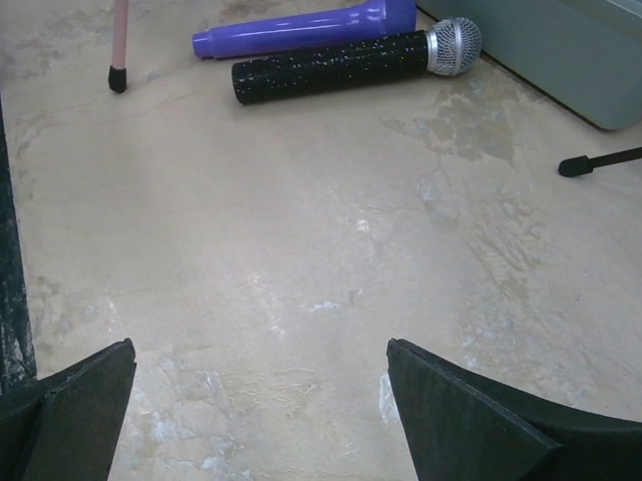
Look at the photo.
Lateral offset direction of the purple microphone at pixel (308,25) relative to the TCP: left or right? Right
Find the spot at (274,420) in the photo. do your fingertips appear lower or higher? Higher
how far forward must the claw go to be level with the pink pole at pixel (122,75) 39.8 centimetres
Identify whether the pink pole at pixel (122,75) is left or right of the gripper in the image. Left
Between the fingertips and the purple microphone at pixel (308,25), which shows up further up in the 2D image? The purple microphone at pixel (308,25)
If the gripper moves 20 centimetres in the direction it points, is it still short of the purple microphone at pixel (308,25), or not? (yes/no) Yes
